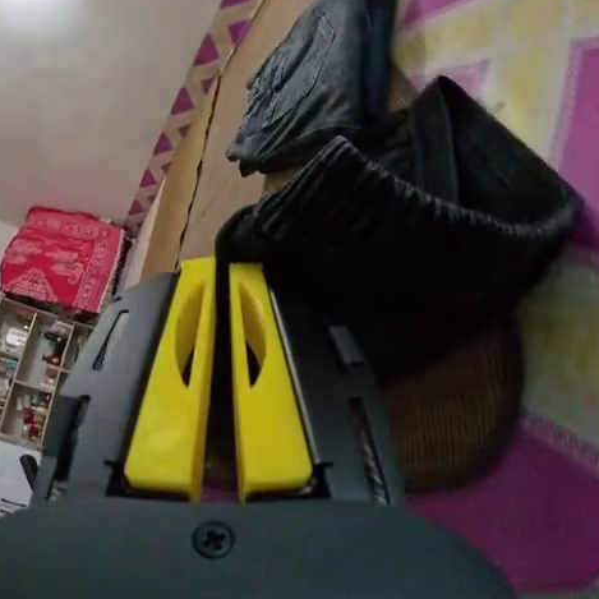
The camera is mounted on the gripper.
Question: What's the 3D distance the point at (197,219) to the point at (114,125) (m)?
Answer: 1.67

Question: How far away does the point at (56,207) sit from the point where this was shot (m)?
Answer: 2.82

Question: I want to know how far the point at (390,133) is from the camera. Measure in m.
Answer: 0.36

